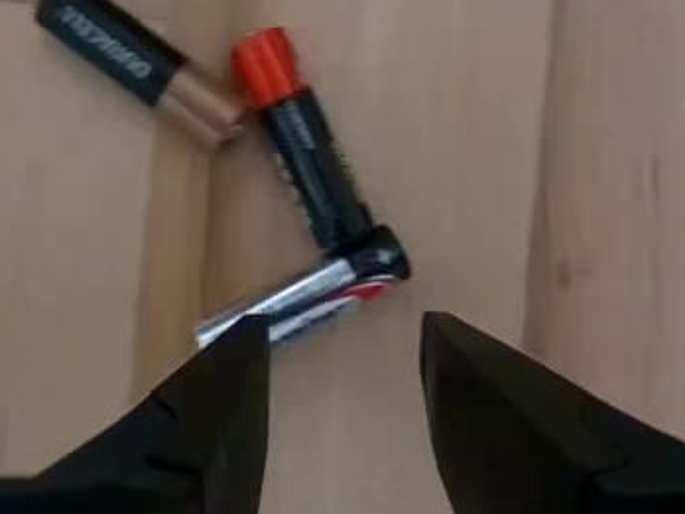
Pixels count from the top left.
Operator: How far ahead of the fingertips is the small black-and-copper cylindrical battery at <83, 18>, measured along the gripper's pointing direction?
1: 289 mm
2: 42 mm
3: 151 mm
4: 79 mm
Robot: 2
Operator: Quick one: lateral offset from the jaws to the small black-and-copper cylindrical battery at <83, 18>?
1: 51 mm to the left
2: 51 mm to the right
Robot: 1
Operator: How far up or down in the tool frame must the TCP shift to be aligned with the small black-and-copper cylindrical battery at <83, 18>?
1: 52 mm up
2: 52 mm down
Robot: 1
